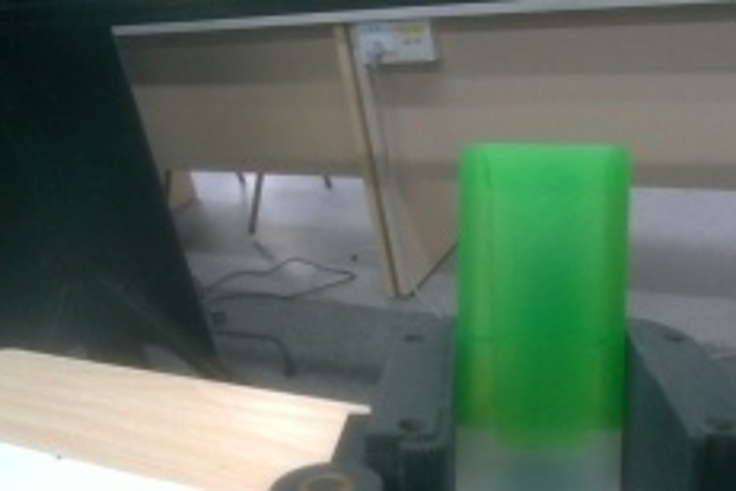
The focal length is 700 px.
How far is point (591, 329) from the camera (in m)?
0.091
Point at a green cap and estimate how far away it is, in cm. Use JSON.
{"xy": [546, 192], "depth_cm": 8.9}
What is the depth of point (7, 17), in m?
1.117
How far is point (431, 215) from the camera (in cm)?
188.7
